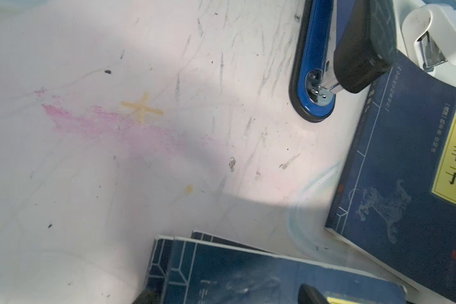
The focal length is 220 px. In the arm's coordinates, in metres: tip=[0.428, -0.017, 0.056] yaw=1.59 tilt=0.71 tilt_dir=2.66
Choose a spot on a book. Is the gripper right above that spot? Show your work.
Book: at (410, 203)
Spot straight below the gripper: (202, 263)
Gap right in the image ≈ 0.184 m
Gap up in the image ≈ 0.033 m
Image right, in the arm's axes = (cos(yaw), sin(yaw)) = (cos(1.59), sin(1.59)) = (-0.019, 1.000)
Image up, in the arm's axes = (-sin(yaw), cos(yaw)) = (-1.000, -0.019)
Move = gap right * image right + gap up * image up = 0.184 * (-0.019, 1.000) + 0.033 * (-1.000, -0.019) = (-0.036, 0.183) m
Target = tip + move = (0.428, -0.017) + (-0.036, 0.183) = (0.392, 0.166) m
Length of the move = sqrt((-0.036)^2 + 0.183^2) = 0.187 m
Lined up (within 0.02 m)? 0.187 >= 0.02, so no
